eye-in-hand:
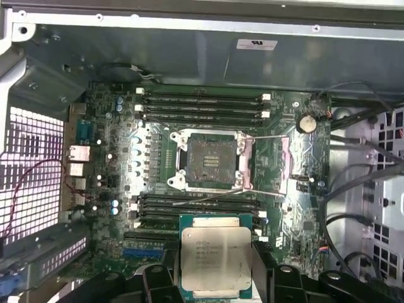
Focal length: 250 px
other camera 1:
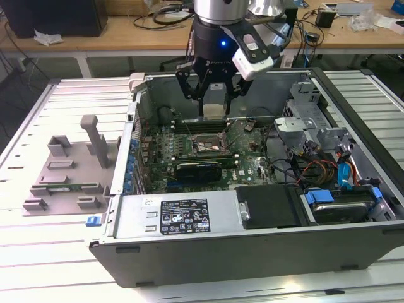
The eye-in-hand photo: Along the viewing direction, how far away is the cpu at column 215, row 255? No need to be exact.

About 6 in

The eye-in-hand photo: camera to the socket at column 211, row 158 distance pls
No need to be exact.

About 12 in

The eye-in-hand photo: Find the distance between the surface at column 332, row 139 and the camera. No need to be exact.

About 13 in

